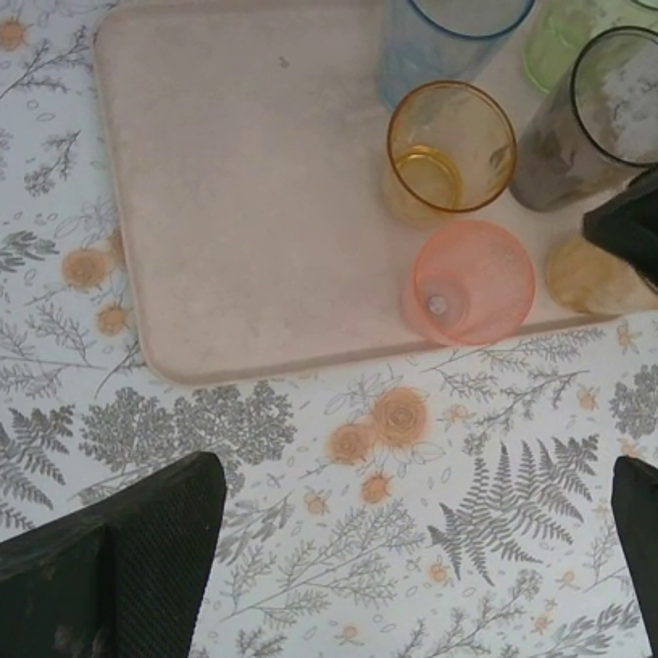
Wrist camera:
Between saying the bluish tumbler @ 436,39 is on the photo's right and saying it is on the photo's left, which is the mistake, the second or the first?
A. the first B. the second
B
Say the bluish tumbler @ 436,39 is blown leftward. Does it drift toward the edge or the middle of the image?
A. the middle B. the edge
A
